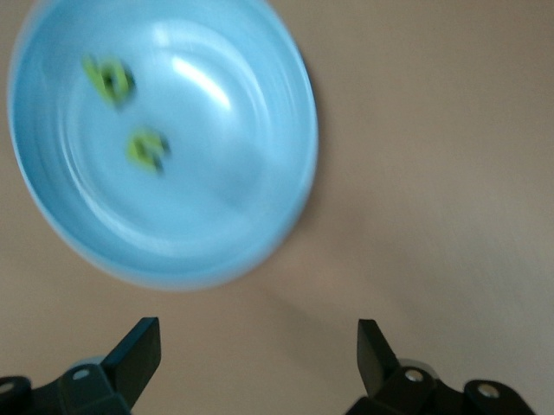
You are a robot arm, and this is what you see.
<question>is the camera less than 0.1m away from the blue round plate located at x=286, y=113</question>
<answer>no</answer>
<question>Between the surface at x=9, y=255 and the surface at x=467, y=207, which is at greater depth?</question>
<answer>the surface at x=9, y=255</answer>
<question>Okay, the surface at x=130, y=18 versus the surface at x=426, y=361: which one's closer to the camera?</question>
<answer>the surface at x=130, y=18</answer>
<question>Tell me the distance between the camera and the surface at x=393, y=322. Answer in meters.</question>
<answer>about 0.242m</answer>
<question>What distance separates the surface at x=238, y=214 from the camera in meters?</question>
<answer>about 0.226m</answer>
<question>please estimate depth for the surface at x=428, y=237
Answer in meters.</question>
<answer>about 0.225m</answer>
